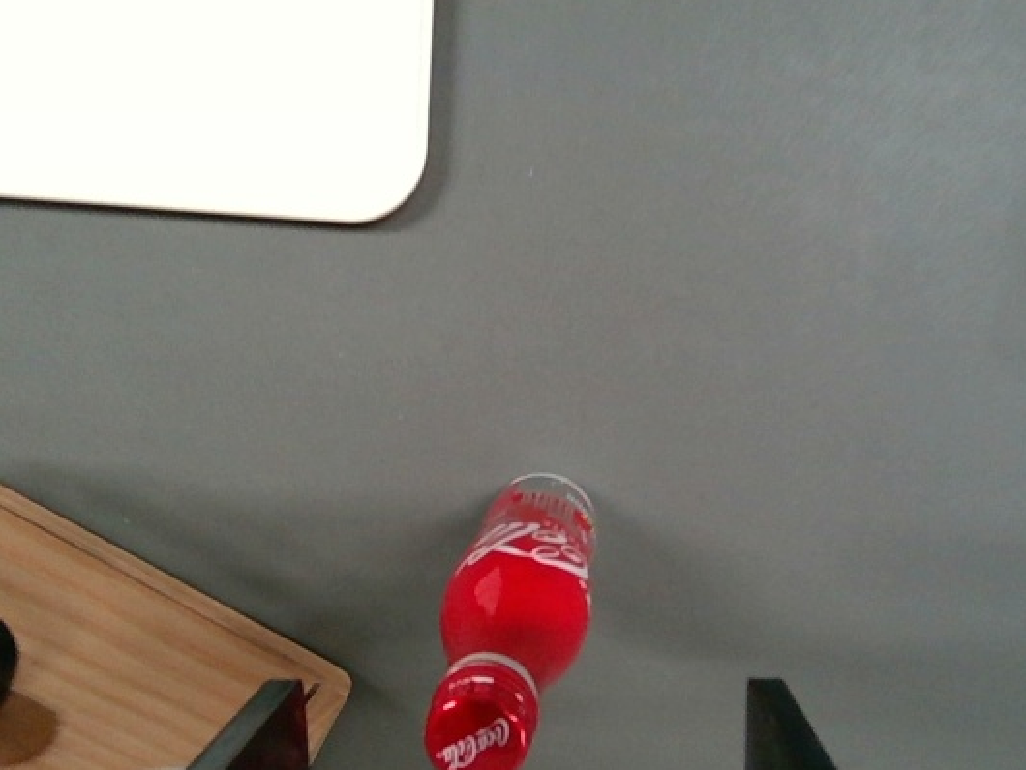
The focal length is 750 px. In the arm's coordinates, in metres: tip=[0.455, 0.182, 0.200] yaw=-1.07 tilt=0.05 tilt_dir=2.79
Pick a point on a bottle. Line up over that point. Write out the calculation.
Bottle: pixel (513, 612)
Spot straight below the gripper: (552, 528)
Error right in the picture: about -0.010 m
Error up in the picture: about -0.015 m
Picture right, in the arm's axes = (cos(yaw), sin(yaw)) = (cos(-1.07), sin(-1.07)) = (0.480, -0.877)
Picture up, in the arm's axes = (-sin(yaw), cos(yaw)) = (0.877, 0.480)
Move = error right * picture right + error up * picture up = -0.010 * (0.480, -0.877) + (-0.015) * (0.877, 0.480) = (-0.018, 0.002) m
Target = tip + move = (0.455, 0.182) + (-0.018, 0.002) = (0.437, 0.184) m
Length of the move = sqrt((-0.018)^2 + 0.002^2) = 0.018 m
Lined up before moving (within 0.02 m)? 0.018 < 0.02, so yes
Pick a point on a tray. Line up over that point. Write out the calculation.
Tray: pixel (186, 109)
Spot straight below the gripper: (552, 528)
Error right in the picture: about -0.165 m
Error up in the picture: about 0.174 m
Picture right, in the arm's axes = (cos(yaw), sin(yaw)) = (cos(-1.07), sin(-1.07)) = (0.480, -0.877)
Picture up, in the arm's axes = (-sin(yaw), cos(yaw)) = (0.877, 0.480)
Move = error right * picture right + error up * picture up = -0.165 * (0.480, -0.877) + 0.174 * (0.877, 0.480) = (0.073, 0.228) m
Target = tip + move = (0.455, 0.182) + (0.073, 0.228) = (0.528, 0.410) m
Length of the move = sqrt(0.073^2 + 0.228^2) = 0.239 m
Lined up before moving (within 0.02 m)? 0.239 >= 0.02, so no
